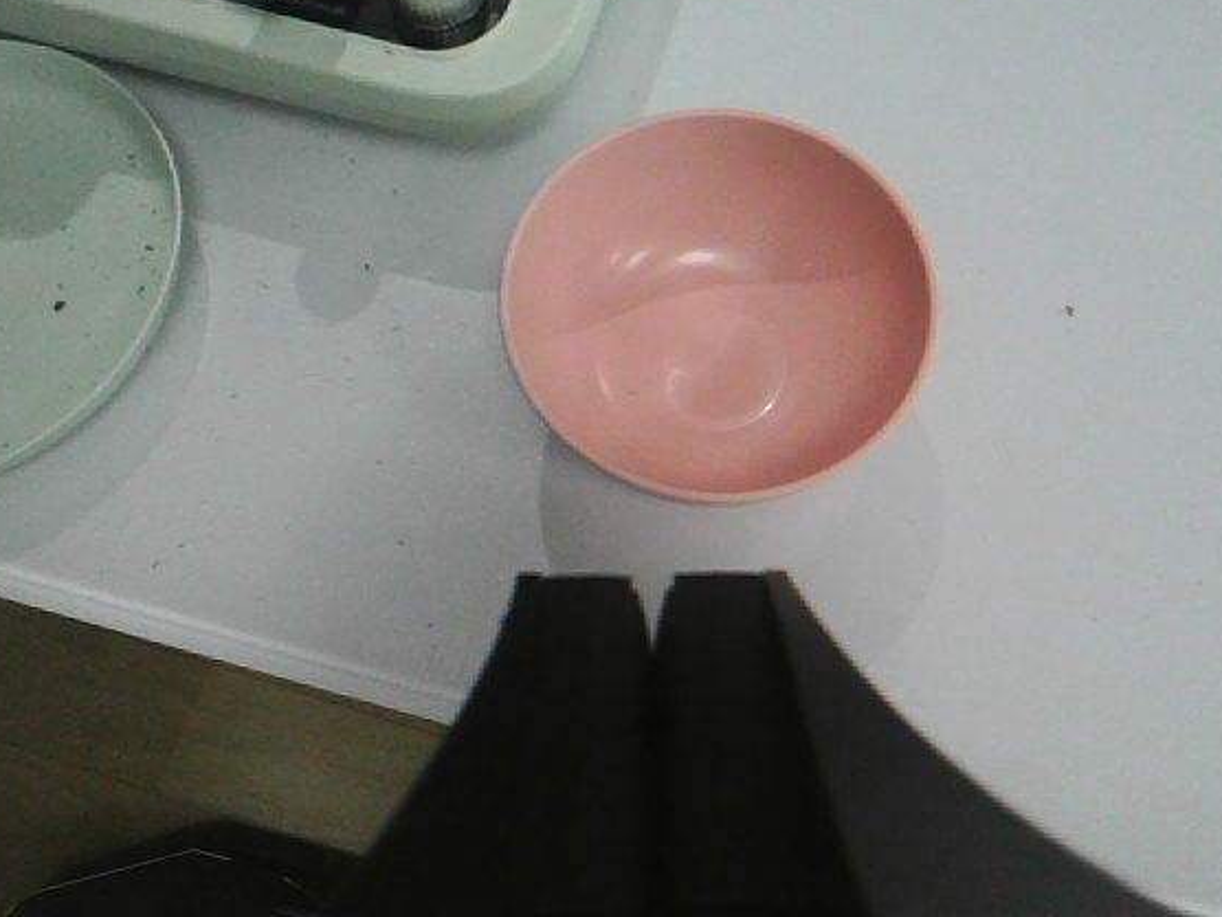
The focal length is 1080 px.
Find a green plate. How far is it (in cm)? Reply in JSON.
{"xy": [56, 170], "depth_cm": 41.4}
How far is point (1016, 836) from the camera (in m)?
0.071
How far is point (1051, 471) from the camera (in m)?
0.373
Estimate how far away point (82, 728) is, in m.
1.108
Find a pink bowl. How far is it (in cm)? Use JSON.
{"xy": [719, 306], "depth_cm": 38.8}
